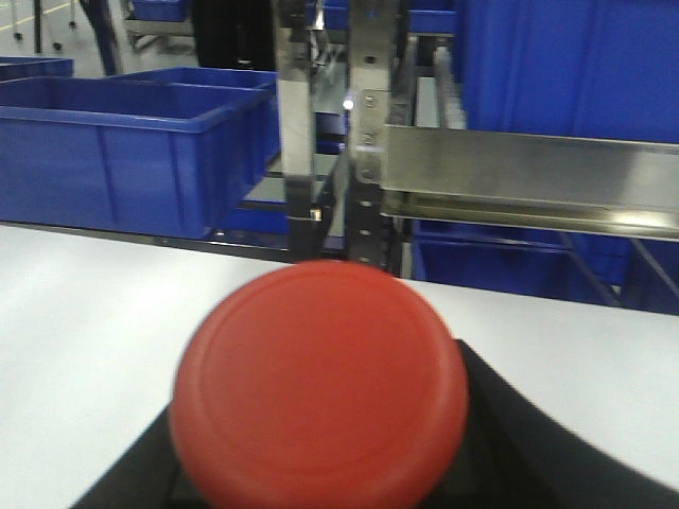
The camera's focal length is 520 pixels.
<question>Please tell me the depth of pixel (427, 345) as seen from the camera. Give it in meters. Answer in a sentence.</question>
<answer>Looking through the camera, pixel (427, 345) is about 0.080 meters away.</answer>
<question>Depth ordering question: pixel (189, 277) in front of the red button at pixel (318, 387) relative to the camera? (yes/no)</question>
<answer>no</answer>
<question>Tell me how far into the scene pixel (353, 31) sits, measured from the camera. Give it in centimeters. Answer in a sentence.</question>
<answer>From the viewpoint of this photo, pixel (353, 31) is 60.8 centimeters away.</answer>
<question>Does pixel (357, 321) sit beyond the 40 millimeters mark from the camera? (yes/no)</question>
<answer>yes</answer>
